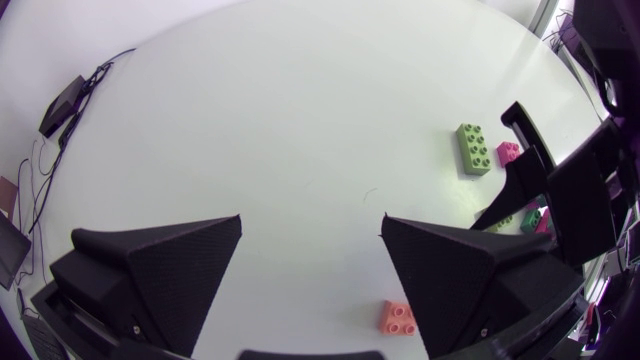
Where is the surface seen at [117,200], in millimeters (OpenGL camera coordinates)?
(-282, -56, -242)

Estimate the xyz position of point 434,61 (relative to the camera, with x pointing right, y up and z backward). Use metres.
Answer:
(0.214, 0.172, -0.318)

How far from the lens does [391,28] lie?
366 mm

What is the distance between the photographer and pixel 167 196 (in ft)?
0.790

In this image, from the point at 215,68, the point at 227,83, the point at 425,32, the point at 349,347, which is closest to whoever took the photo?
the point at 349,347

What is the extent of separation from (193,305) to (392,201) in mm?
205

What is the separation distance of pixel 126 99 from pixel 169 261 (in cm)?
47.0

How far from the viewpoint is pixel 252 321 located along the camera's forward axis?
176 millimetres

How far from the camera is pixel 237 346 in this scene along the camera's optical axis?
0.163m

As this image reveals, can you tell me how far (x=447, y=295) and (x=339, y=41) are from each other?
1.263 feet

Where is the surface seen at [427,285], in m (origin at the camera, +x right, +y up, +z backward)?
(0.042, -0.043, -0.064)

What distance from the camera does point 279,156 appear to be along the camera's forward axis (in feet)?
0.833

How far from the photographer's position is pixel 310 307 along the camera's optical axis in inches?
7.13

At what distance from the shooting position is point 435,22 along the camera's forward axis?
15.19 inches

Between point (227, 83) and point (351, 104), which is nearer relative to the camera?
point (351, 104)

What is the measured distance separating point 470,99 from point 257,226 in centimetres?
34.8

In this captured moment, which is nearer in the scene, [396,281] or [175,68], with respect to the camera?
[396,281]

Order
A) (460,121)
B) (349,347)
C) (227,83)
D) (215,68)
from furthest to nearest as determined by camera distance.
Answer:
1. (215,68)
2. (227,83)
3. (460,121)
4. (349,347)

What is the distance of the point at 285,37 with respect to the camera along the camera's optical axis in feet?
1.192

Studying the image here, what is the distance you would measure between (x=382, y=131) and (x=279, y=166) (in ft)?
0.418

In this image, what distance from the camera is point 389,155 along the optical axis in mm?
245

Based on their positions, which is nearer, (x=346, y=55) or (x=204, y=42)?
(x=346, y=55)

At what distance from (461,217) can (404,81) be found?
0.665ft
